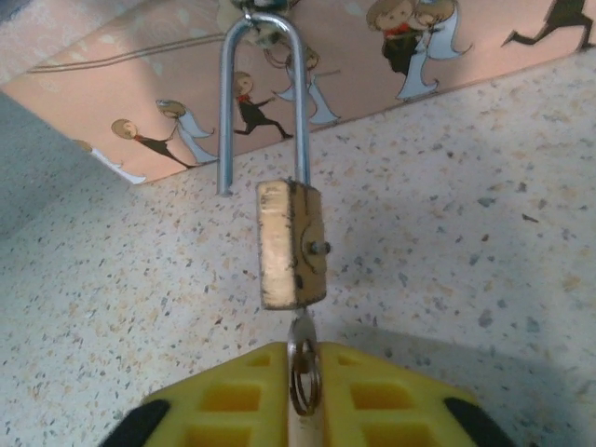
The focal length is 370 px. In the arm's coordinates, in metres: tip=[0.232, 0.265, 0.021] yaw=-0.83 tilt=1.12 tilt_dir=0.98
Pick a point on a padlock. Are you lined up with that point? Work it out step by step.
Padlock: pixel (291, 246)
Spot straight below the gripper: (304, 362)
Offset right in the image ≈ 0.011 m (measured parallel to the ground, though from here the point appears left of the landing spot)
Offset up in the image ≈ 0.016 m
Image right, in the arm's axes = (cos(yaw), sin(yaw)) = (cos(-0.83), sin(-0.83)) = (0.675, -0.738)
Image up, in the arm's axes = (-sin(yaw), cos(yaw)) = (0.738, 0.675)
Move = offset right × image right + offset up × image up = 0.011 × (0.675, -0.738) + 0.016 × (0.738, 0.675) = (0.019, 0.003) m
New position = tip + move = (0.232, 0.265) + (0.019, 0.003) = (0.251, 0.268) m
Distance to move = √(0.019² + 0.003²) = 0.019 m
Lined up (within 0.02 m)? 0.019 < 0.02, so yes
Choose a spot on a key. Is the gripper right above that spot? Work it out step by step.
Key: pixel (300, 340)
Spot straight below the gripper: (304, 362)
Offset right in the image ≈ 0.003 m
Offset up in the image ≈ 0.003 m
Image right, in the arm's axes = (cos(yaw), sin(yaw)) = (cos(-0.83), sin(-0.83)) = (0.675, -0.738)
Image up, in the arm's axes = (-sin(yaw), cos(yaw)) = (0.738, 0.675)
Move = offset right × image right + offset up × image up = 0.003 × (0.675, -0.738) + 0.003 × (0.738, 0.675) = (0.004, 0.000) m
New position = tip + move = (0.232, 0.265) + (0.004, 0.000) = (0.236, 0.265) m
Distance to move = √(0.004² + 0.000²) = 0.004 m
Lined up (within 0.02 m)? 0.004 < 0.02, so yes
